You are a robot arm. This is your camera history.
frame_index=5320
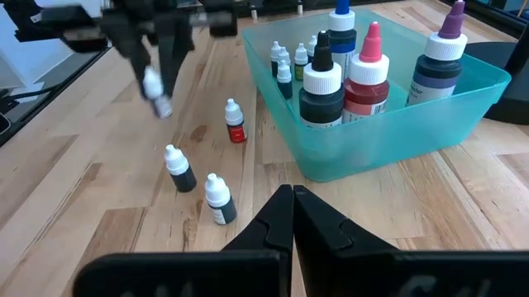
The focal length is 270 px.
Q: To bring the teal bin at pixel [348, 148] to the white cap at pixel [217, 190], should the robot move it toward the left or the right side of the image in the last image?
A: left
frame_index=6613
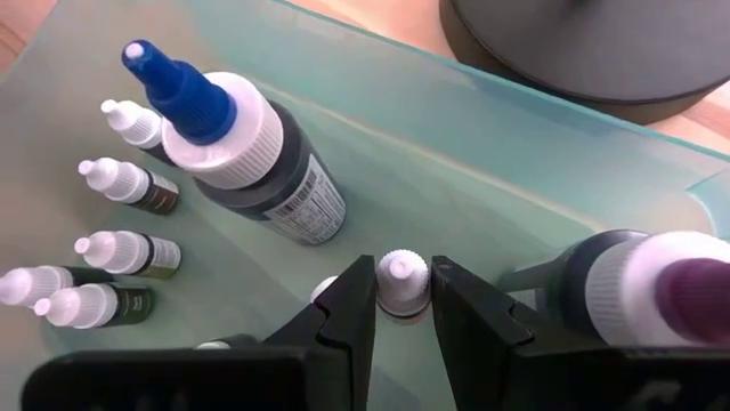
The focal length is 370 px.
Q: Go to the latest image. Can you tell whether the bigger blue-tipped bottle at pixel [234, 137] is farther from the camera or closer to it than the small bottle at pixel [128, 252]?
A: closer
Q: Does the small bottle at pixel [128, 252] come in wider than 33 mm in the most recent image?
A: no
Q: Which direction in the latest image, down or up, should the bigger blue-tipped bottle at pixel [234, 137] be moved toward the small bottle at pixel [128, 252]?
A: down
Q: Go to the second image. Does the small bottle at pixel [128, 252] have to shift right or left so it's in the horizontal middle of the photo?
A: right
